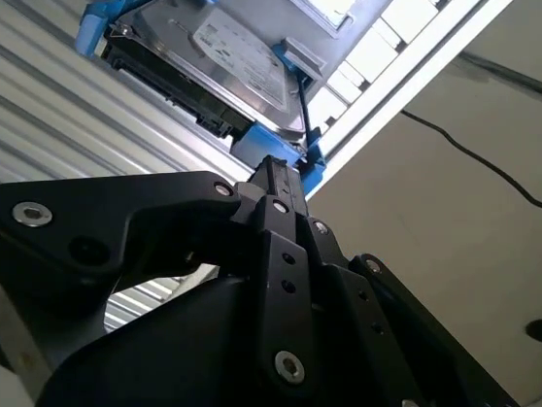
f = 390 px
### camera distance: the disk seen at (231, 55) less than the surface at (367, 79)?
yes

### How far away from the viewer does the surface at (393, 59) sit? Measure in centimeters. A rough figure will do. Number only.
31

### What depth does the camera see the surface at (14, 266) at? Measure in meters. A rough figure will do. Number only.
0.07

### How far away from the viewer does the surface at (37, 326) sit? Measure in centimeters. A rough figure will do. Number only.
7

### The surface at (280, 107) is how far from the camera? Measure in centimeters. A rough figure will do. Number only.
20

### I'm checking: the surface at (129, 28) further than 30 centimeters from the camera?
no

